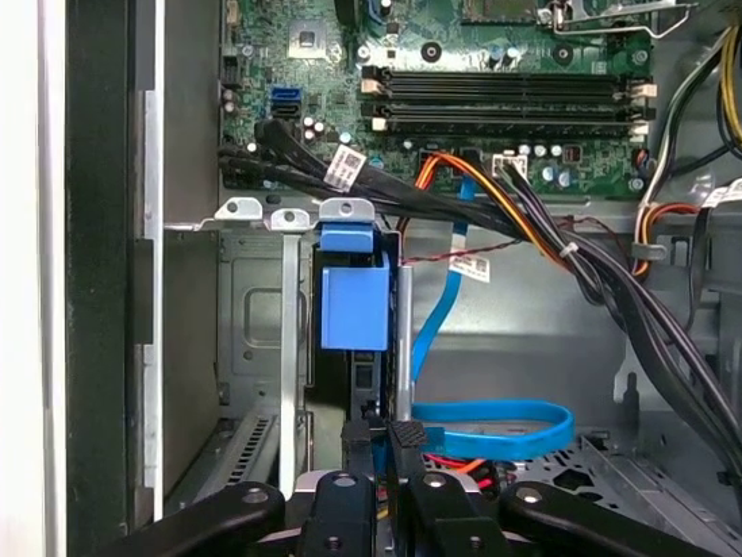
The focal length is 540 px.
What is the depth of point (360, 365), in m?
0.18
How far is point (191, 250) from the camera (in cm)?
27.0
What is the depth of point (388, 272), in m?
0.17
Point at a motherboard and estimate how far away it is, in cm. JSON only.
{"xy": [398, 33], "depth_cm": 30.9}
